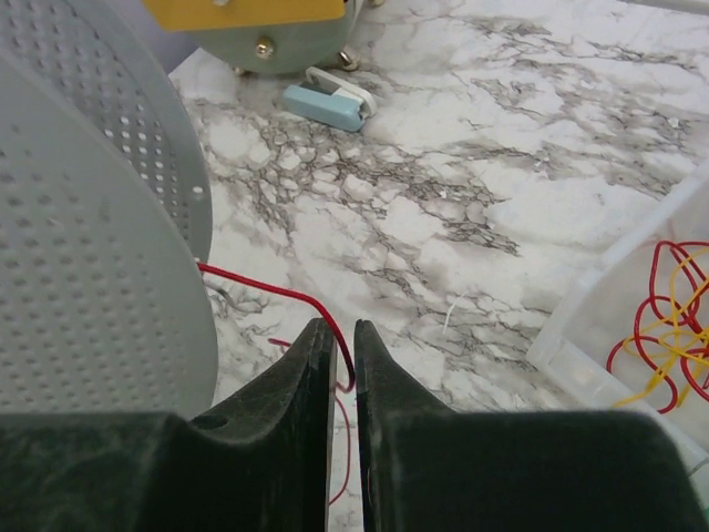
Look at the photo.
the spot at pixel (443, 37) z distance from camera (millimeters): 549
which farther the spot at pixel (705, 101) vs the spot at pixel (2, 244): spot at pixel (705, 101)
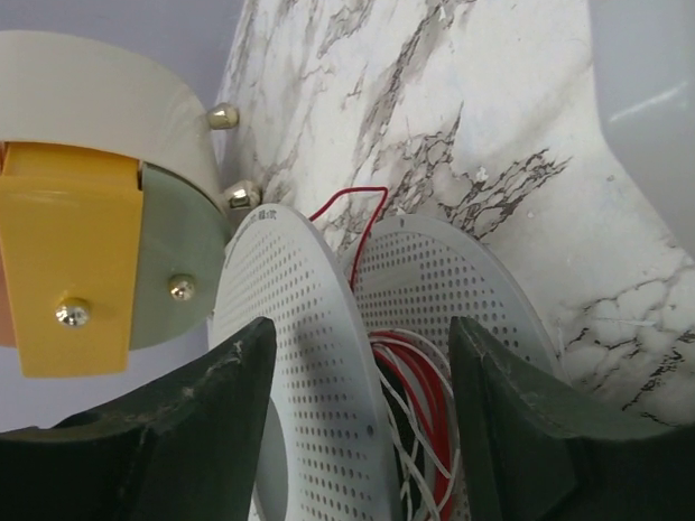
the spot at pixel (344, 363) z distance from camera (millimeters): 125
which farther the spot at pixel (373, 316) vs the spot at pixel (209, 354): spot at pixel (373, 316)
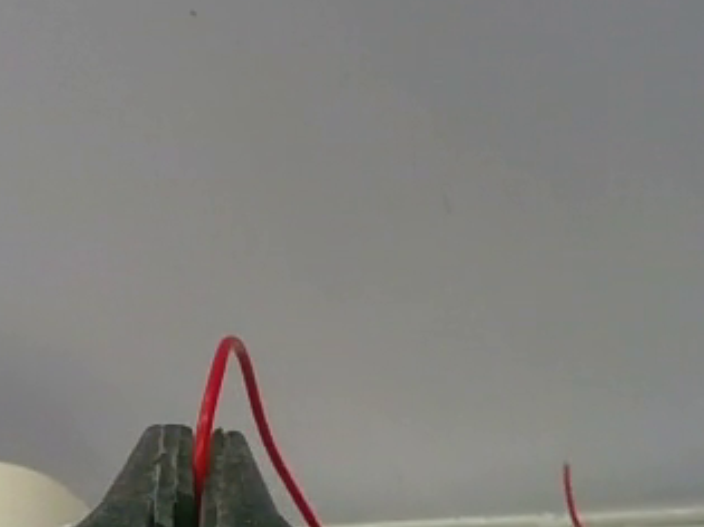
the spot at pixel (144, 119) z distance from camera (millimeters): 629
which farther the spot at pixel (253, 173) vs the spot at pixel (546, 501): spot at pixel (546, 501)
